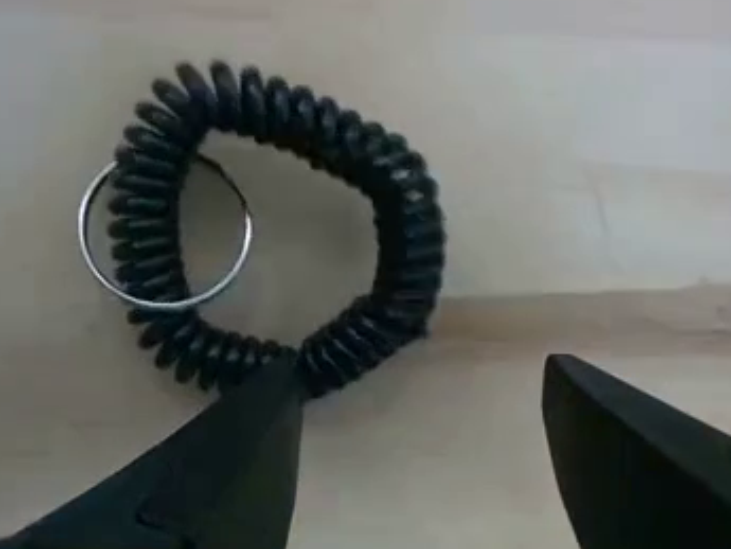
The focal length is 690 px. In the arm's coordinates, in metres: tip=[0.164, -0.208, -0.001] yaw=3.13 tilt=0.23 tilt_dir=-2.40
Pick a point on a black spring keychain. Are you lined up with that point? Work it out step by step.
Black spring keychain: pixel (278, 227)
Spot straight below the gripper: (418, 365)
Error right in the image ≈ -0.024 m
Error up in the image ≈ 0.026 m
Image right, in the arm's axes = (cos(yaw), sin(yaw)) = (cos(3.13), sin(3.13)) = (-1.000, 0.012)
Image up, in the arm's axes = (-sin(yaw), cos(yaw)) = (-0.012, -1.000)
Move = error right · image right + error up · image up = -0.024 · (-1.000, 0.012) + 0.026 · (-0.012, -1.000) = (0.024, -0.026) m
Target = tip + move = (0.164, -0.208) + (0.024, -0.026) = (0.188, -0.234) m
Distance to move = √(0.024² + (-0.026)²) = 0.035 m
Lined up (within 0.02 m)? 0.035 ≥ 0.02, so no
